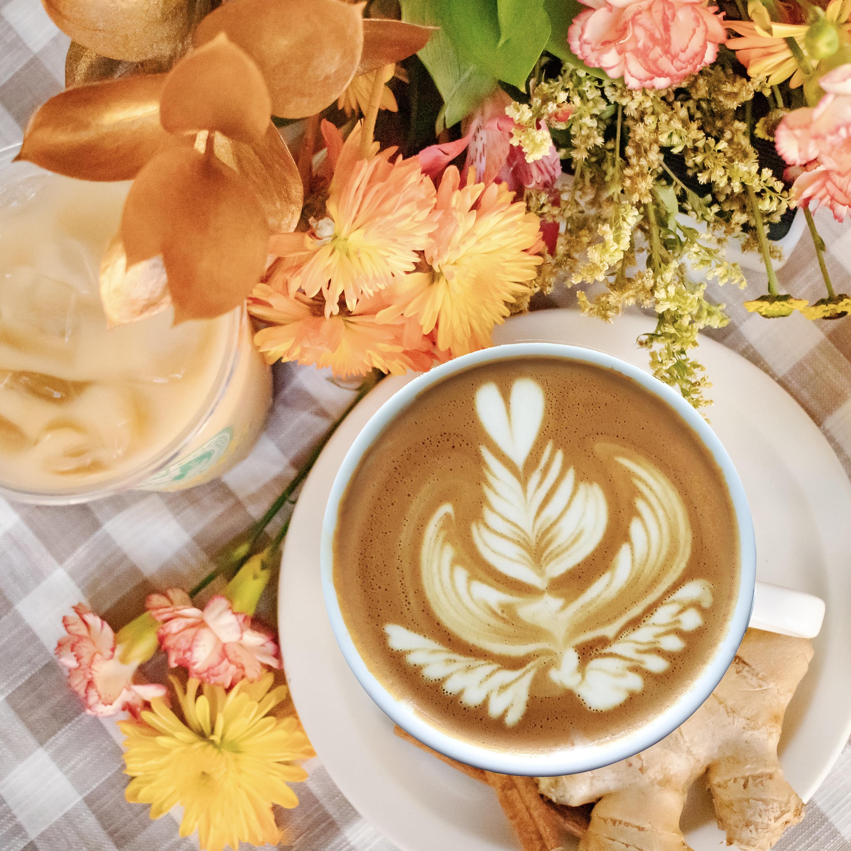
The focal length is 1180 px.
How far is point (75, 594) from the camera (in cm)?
38.9
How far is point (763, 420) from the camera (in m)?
0.363
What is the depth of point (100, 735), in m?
0.388
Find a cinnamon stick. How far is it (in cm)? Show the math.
Pixel: (523, 808)
Opposite edges: (395, 726), (579, 838)
Span in pixels = √((579 - 395)² + (838 - 726)²) = 215 px
Physical span ≈ 6.5 cm
Depth = focal length × physical span / span in pixels = 1180 × 6.5 / 215 = 35.7 cm
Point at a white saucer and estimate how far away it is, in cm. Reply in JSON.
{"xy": [785, 558], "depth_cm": 36.7}
